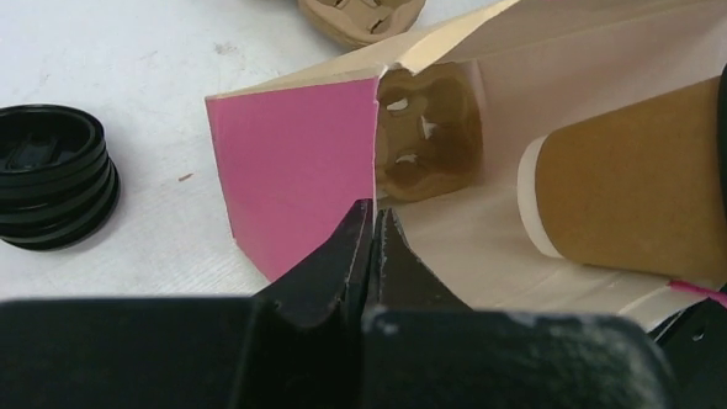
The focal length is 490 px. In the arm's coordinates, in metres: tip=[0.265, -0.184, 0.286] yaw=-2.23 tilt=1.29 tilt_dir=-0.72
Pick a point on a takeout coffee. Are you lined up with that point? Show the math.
Takeout coffee: at (641, 179)
Spot straight below the gripper: (315, 305)
Offset right in the image ~ 0.101 m
Offset up in the image ~ 0.021 m
Image right, in the arm's axes = (cos(yaw), sin(yaw)) = (cos(-2.23), sin(-2.23)) = (-0.612, -0.790)
Image up, in the arm's axes = (-sin(yaw), cos(yaw)) = (0.790, -0.612)
Move = offset right * image right + offset up * image up = 0.101 * (-0.612, -0.790) + 0.021 * (0.790, -0.612) = (-0.045, -0.093) m
Target = tip + move = (0.265, -0.184) + (-0.045, -0.093) = (0.220, -0.277) m
Distance to move = sqrt((-0.045)**2 + (-0.093)**2) = 0.103 m
Lined up (within 0.02 m)? 0.103 >= 0.02, so no
